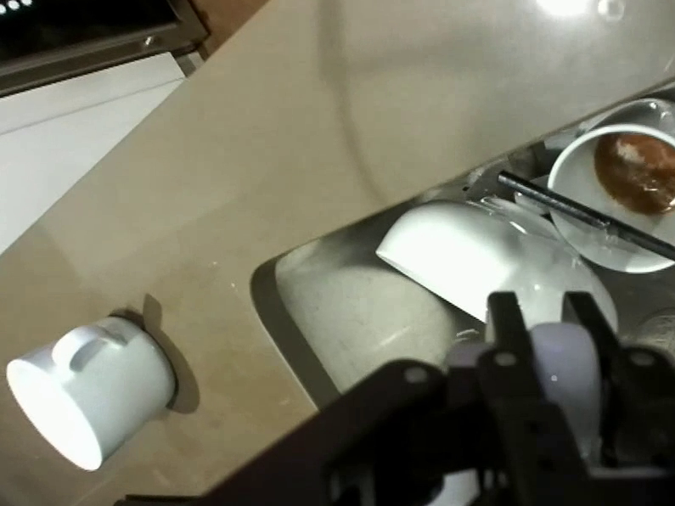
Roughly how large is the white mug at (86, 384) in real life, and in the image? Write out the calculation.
Actual size ≈ 10.1 cm
Endpoints: (37, 430), (144, 333)
Size in the image = √((144 - 37)² + (430 - 333)²) = 144 px
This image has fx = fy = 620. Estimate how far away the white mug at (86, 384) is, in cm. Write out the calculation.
Distance = focal length × actual size / size in the image = 620 × 10.1 / 144 = 43.5 cm
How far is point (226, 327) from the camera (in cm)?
38.5
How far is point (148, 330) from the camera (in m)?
0.443
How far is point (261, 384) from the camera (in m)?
0.396
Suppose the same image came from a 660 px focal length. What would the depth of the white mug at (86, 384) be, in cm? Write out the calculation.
Distance = focal length × actual size / size in the image = 660 × 10.1 / 144 = 46.3 cm
